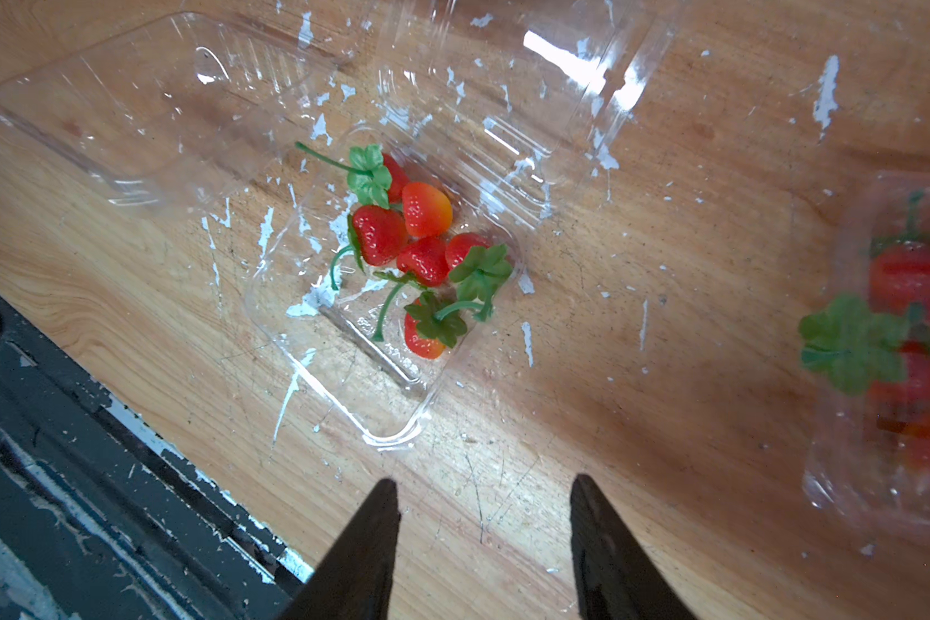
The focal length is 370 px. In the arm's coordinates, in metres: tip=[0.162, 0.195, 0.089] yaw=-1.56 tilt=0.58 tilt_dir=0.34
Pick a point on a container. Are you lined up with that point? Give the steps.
Container: at (920, 447)
Spot straight below the gripper: (526, 421)
Error right in the image ~ 0.151 m
Error up in the image ~ 0.000 m
Image right, in the arm's axes = (cos(yaw), sin(yaw)) = (cos(-1.56), sin(-1.56)) = (0.011, -1.000)
Image up, in the arm's axes = (-sin(yaw), cos(yaw)) = (1.000, 0.011)
Move = error right * image right + error up * image up = 0.151 * (0.011, -1.000) + 0.000 * (1.000, 0.011) = (0.002, -0.151) m
Target = tip + move = (0.162, 0.195) + (0.002, -0.151) = (0.164, 0.044) m
Length of the move = sqrt(0.002**2 + (-0.151)**2) = 0.151 m
Lined up (within 0.02 m)? 0.151 >= 0.02, so no
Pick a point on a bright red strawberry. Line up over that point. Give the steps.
Bright red strawberry: at (377, 223)
Spot straight below the gripper: (526, 421)
Error right in the image ~ -0.064 m
Error up in the image ~ 0.084 m
Image right, in the arm's axes = (cos(yaw), sin(yaw)) = (cos(-1.56), sin(-1.56)) = (0.011, -1.000)
Image up, in the arm's axes = (-sin(yaw), cos(yaw)) = (1.000, 0.011)
Move = error right * image right + error up * image up = -0.064 * (0.011, -1.000) + 0.084 * (1.000, 0.011) = (0.083, 0.065) m
Target = tip + move = (0.162, 0.195) + (0.083, 0.065) = (0.245, 0.260) m
Length of the move = sqrt(0.083**2 + 0.065**2) = 0.105 m
Lined up to begin with (within 0.02 m)? 0.105 >= 0.02, so no
